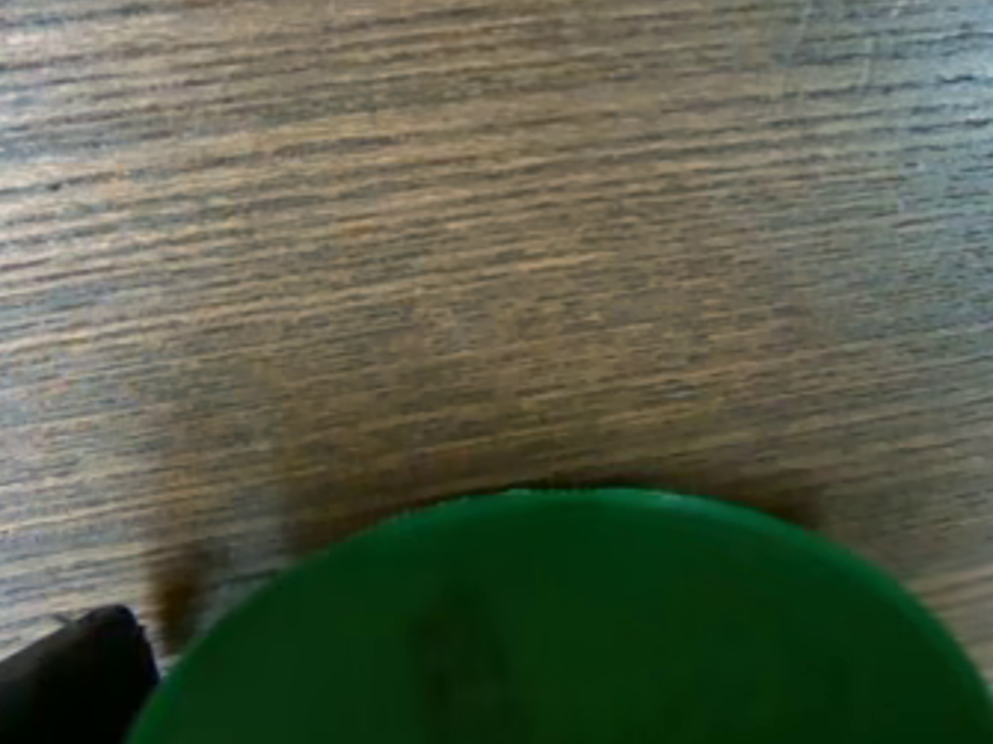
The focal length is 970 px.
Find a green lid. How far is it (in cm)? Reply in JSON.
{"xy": [585, 671], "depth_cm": 9.2}
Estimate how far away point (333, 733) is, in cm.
8.7
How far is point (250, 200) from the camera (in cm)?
9.1
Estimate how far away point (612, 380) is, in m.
0.10
